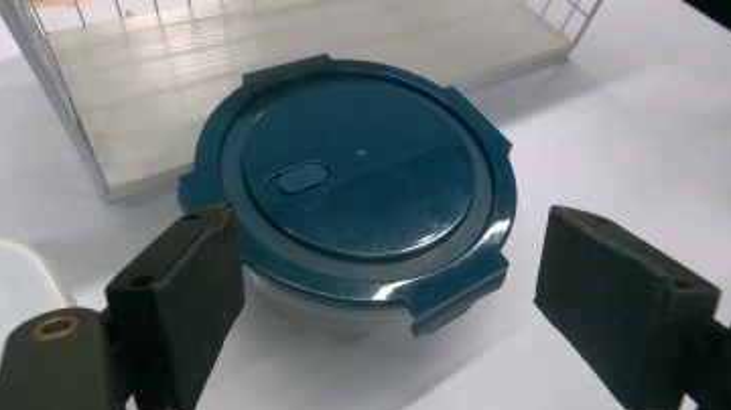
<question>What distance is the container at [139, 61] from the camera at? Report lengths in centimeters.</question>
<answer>Its depth is about 29.8 centimeters.</answer>
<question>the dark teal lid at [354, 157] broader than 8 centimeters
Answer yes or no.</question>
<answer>yes</answer>
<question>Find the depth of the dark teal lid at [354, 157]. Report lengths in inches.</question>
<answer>About 7.9 inches from the camera.</answer>
